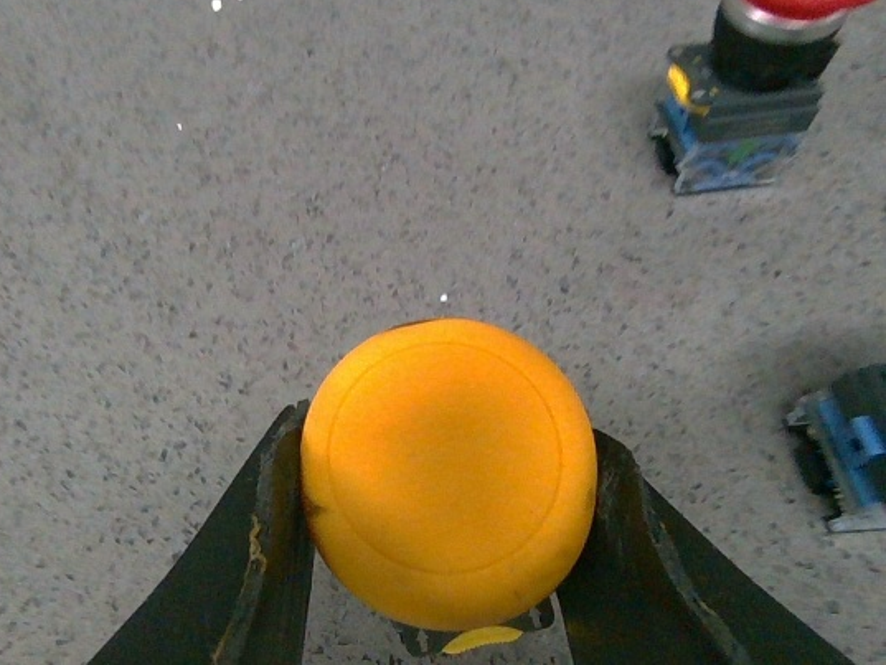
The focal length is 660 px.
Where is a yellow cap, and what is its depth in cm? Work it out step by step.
Location: (451, 451)
Edges: (448, 319), (448, 629)
Apparent size = 629 - 319 = 310 px
True size: about 3.8 cm
Distance = focal length * true size / apparent size = 660 * 3.8 / 310 = 8.1 cm
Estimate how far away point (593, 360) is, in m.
0.186
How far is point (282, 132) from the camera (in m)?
0.248
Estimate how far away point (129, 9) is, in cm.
30.4
